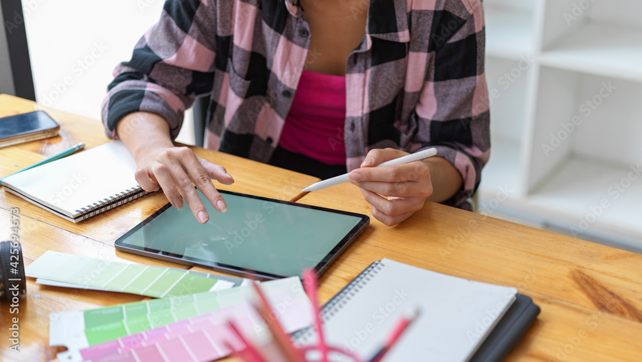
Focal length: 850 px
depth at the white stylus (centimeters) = 97.2
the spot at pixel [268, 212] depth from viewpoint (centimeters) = 98.7
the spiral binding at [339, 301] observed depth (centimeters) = 81.9
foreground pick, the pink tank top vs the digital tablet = digital tablet
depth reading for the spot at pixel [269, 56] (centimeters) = 126.1
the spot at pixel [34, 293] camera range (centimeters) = 85.6
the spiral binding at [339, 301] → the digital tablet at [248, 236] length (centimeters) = 16.5
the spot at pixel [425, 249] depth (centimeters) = 92.9
